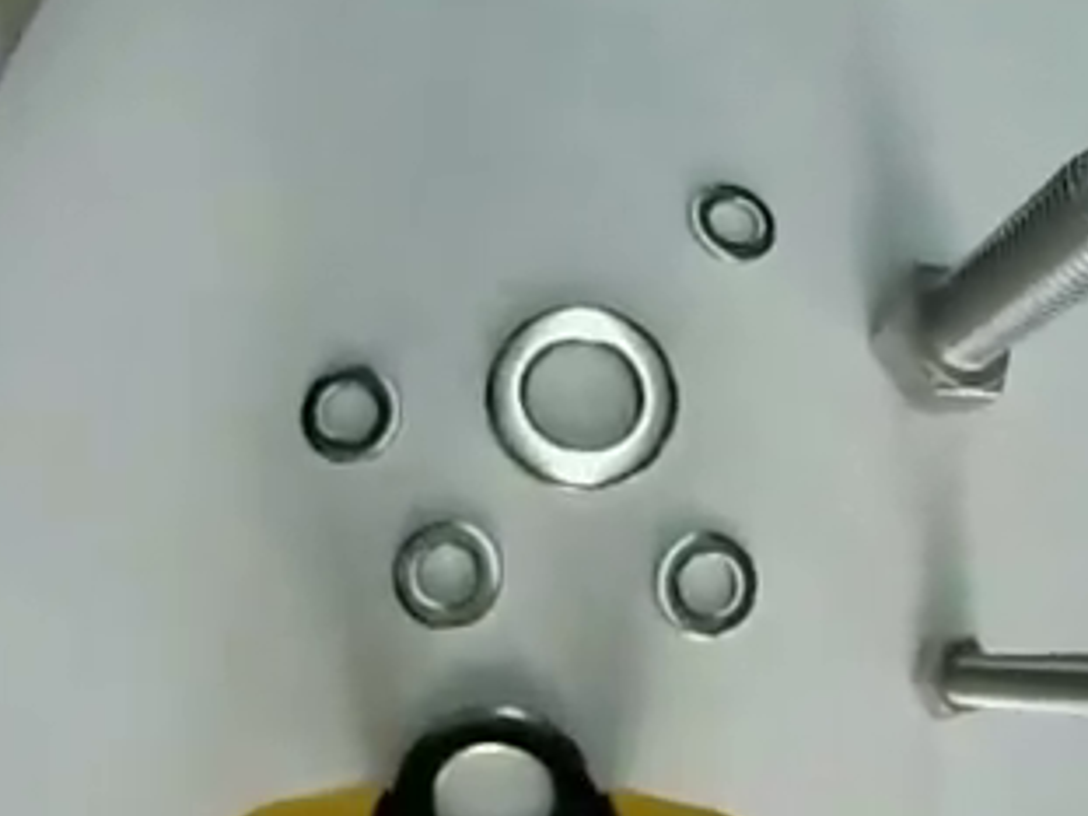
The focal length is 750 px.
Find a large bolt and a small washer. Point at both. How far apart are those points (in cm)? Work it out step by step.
Large bolt: pixel (949, 327), depth ≈ 11.7 cm
Small washer: pixel (701, 618), depth ≈ 13.0 cm
Offset in the image plane ≈ 7.2 cm
Depth offset = 13.0 - 11.7 = 1.3 cm
Distance = √(offset in the image plane² + depth offset²) = √(7.2² + 1.3²) = 7.3 cm
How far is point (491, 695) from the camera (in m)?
0.129
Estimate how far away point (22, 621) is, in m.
0.136
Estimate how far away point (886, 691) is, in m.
0.124
